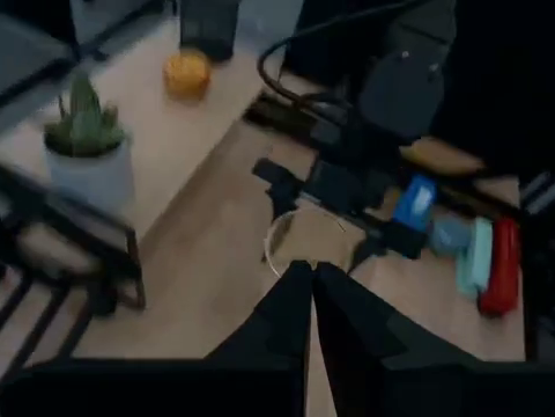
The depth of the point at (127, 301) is 47 cm.
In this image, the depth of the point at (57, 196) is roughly 35 cm.
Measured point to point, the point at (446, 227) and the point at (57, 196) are 55 cm apart.
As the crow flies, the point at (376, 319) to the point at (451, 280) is 60 cm.
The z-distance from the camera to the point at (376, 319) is 7 cm.
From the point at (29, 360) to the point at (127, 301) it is 12 cm.
